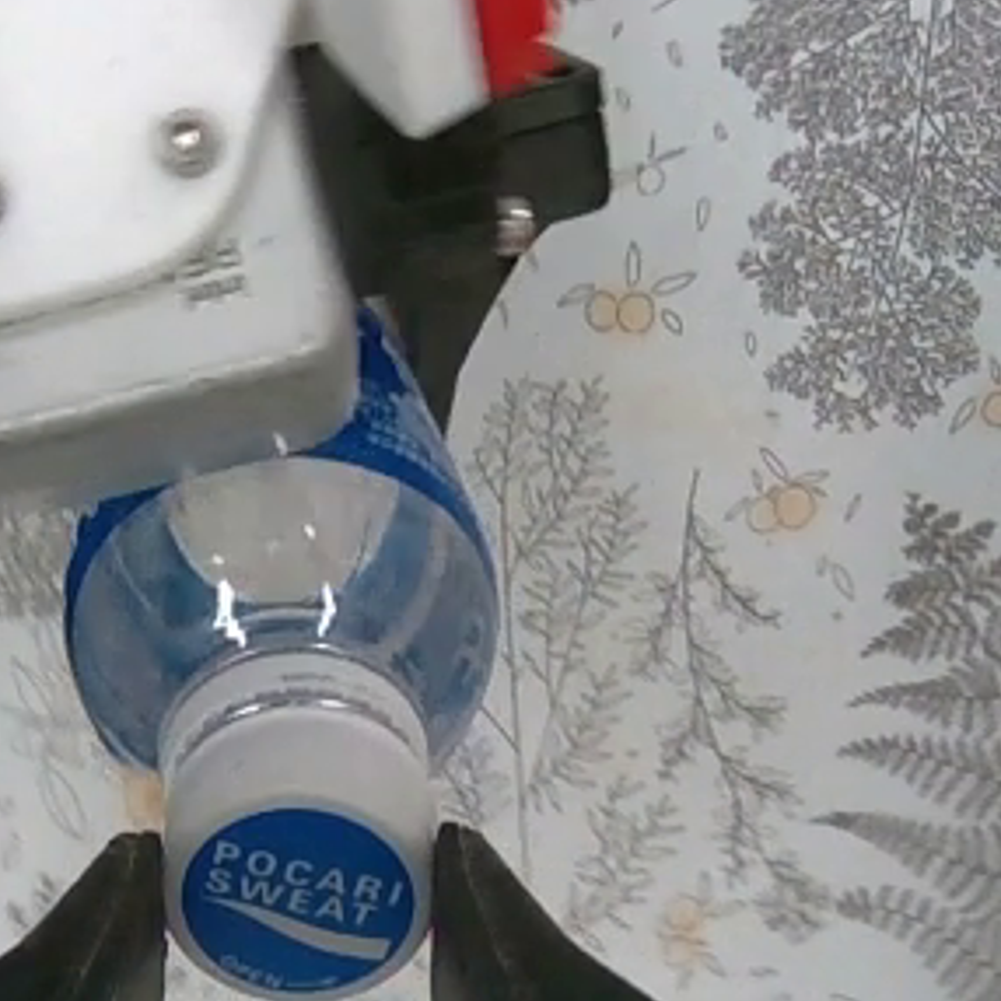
(1) If x were measured rightward from the left edge, which of the bottle cap at (x=295, y=761) and the image centre would have the higher x, the centre or the object?
Solution: the centre
(2) From which side should air be blown at the blue-labelled bottle at (x=281, y=621) to move it away from the photo's middle, left or right?
Solution: right
(3) Suppose two grippers wait at opposite side edges of the image. Which one, right or left, has the shorter reach to the blue-labelled bottle at (x=281, y=621)?
Solution: left
(4) Does the right half of the photo contain less or more of the bottle cap at (x=295, y=761) than the left half?
Solution: less
